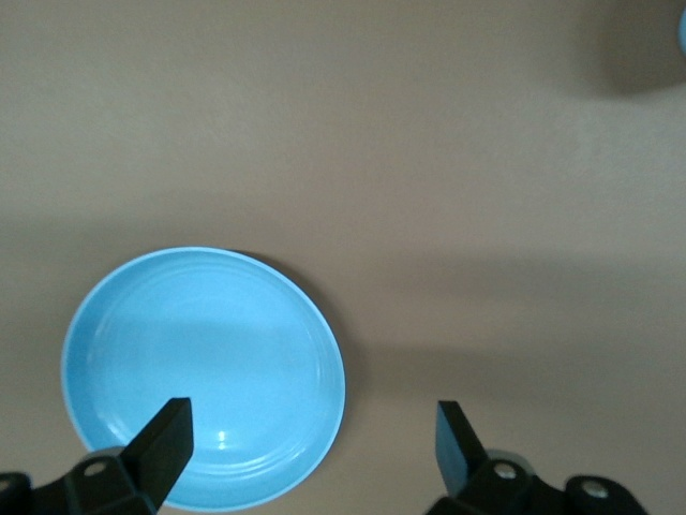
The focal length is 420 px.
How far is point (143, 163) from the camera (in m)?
0.28
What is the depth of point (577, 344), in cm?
30.0
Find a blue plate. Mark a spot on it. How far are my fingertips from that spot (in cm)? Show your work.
Where the fingertips would meet: pixel (318, 410), depth ≈ 16.4 cm
Blue plate: pixel (204, 324), depth ≈ 29.9 cm
Ahead = object depth - fingertip depth = 29.9 - 16.4 = 13.5 cm
Right of the fingertips ≈ -9.1 cm
Down from the fingertips ≈ -1.3 cm
Total distance = sqrt(ahead^2 + right^2 + down^2) = sqrt(13.5^2 + (-9.1)^2 + (-1.3)^2) = 16.3 cm
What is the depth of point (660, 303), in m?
0.29
